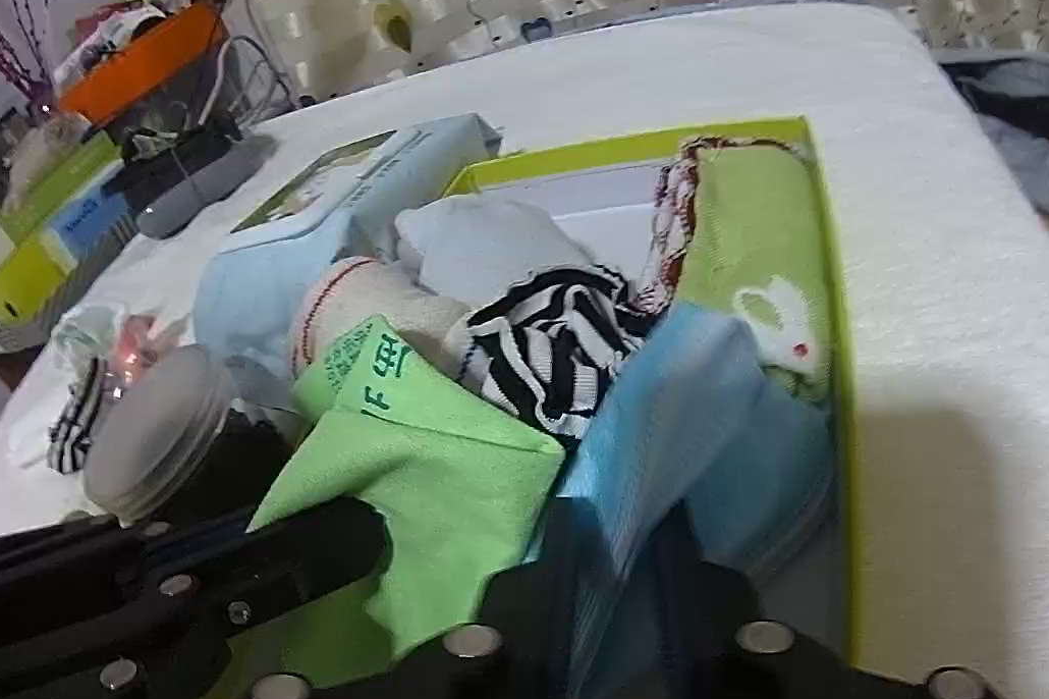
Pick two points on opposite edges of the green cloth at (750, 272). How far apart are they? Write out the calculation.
Physical span ~ 4.1 cm
Opposite edges: (680, 272), (826, 272)
Span in pixels = 826 - 680 = 146 px
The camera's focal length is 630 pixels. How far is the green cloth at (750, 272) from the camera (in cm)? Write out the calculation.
Distance from the camera = focal length * physical span / span in pixels = 630 * 4.1 / 146 = 17.7 cm
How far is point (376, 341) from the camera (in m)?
0.132
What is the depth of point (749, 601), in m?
0.088
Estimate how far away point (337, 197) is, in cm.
21.4
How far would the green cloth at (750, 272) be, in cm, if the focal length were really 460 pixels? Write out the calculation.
Distance from the camera = focal length * physical span / span in pixels = 460 * 4.1 / 146 = 12.9 cm
